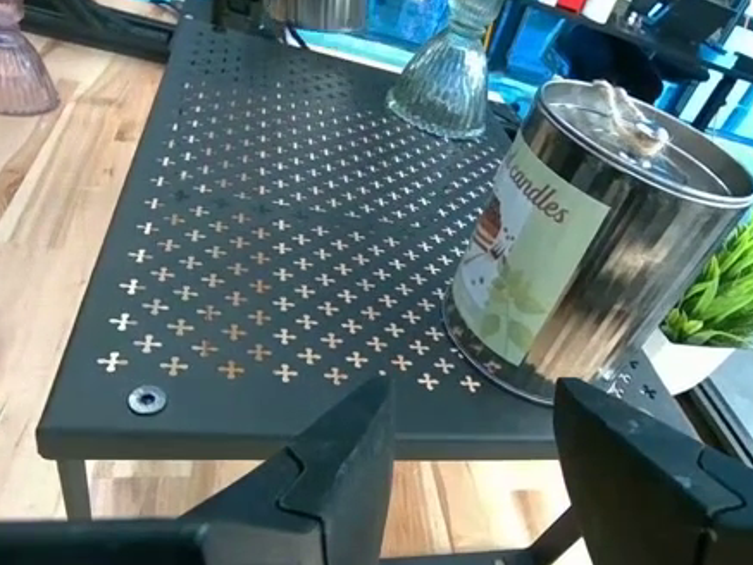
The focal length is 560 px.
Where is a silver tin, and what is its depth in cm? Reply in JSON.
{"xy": [674, 195], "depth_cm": 15.0}
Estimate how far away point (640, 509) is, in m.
0.073
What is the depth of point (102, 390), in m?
0.151
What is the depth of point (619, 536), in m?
0.079
